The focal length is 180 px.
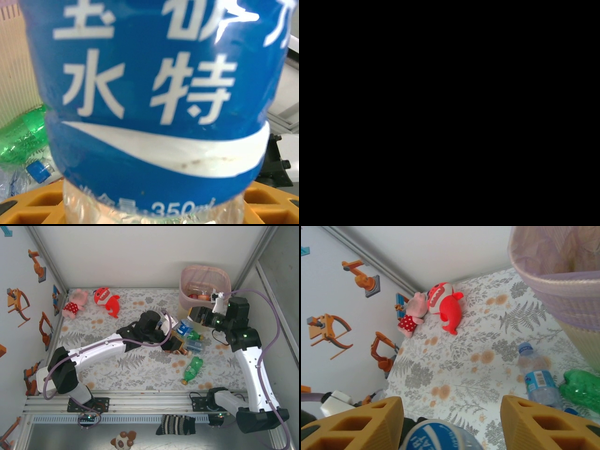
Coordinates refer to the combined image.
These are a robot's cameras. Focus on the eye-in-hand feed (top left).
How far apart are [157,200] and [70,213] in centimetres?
3.1

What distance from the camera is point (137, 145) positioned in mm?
50

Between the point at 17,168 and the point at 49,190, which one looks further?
the point at 17,168

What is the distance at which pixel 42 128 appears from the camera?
0.285 meters

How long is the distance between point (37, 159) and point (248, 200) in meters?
0.302

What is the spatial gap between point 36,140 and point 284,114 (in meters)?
0.801

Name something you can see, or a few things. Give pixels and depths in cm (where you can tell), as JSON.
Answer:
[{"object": "blue label", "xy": [154, 107]}, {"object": "crushed green bottle", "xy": [23, 135], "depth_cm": 26.9}]

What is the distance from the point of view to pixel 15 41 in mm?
206

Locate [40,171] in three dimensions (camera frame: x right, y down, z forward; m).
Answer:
(-0.154, 0.086, 0.263)

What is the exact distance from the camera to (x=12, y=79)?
9.51 inches

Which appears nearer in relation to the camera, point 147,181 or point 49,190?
point 147,181

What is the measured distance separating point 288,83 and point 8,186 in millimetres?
762

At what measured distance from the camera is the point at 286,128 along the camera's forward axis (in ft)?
1.991

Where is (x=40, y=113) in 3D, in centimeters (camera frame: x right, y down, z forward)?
(-17.1, 0.2, 29.0)

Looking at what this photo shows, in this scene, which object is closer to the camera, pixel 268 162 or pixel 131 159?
pixel 131 159

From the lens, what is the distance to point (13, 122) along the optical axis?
28.6 centimetres

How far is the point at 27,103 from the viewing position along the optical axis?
0.997ft

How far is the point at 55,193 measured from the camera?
0.235 ft
